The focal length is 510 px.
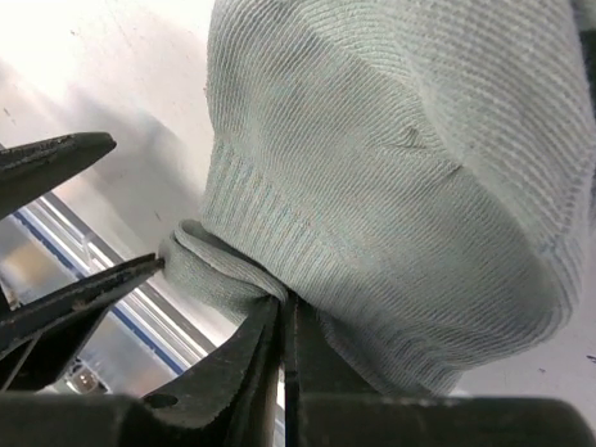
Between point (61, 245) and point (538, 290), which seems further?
point (61, 245)

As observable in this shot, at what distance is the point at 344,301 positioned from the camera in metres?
0.120

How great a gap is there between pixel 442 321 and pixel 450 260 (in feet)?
0.054

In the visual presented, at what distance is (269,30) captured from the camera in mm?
87

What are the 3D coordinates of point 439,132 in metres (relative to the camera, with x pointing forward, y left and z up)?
(0.073, -0.021, 0.013)

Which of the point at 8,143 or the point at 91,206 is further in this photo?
the point at 8,143

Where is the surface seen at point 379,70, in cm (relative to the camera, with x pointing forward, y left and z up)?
(8.2, -1.3, 2.5)

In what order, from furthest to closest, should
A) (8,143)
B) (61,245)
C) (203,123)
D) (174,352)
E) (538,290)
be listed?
(61,245) > (174,352) > (8,143) > (203,123) > (538,290)

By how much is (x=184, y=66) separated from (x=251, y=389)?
79mm

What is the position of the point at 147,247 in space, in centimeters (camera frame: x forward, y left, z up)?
(22.6, 6.8, -1.1)

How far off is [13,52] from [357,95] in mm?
156

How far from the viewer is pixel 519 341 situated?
94 millimetres

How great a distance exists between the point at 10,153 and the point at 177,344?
0.581ft

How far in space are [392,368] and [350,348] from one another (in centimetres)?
1.2

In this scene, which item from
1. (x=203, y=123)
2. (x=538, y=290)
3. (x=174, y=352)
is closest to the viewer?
(x=538, y=290)

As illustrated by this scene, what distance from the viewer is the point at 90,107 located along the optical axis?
0.172 meters

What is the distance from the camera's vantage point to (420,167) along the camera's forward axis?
0.288 ft

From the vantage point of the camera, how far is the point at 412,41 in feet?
0.218

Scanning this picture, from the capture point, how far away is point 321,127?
97 mm

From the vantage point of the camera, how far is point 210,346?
0.847 ft

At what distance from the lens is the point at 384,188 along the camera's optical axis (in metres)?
0.095

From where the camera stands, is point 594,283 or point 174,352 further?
point 174,352

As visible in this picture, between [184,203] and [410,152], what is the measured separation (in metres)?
0.102
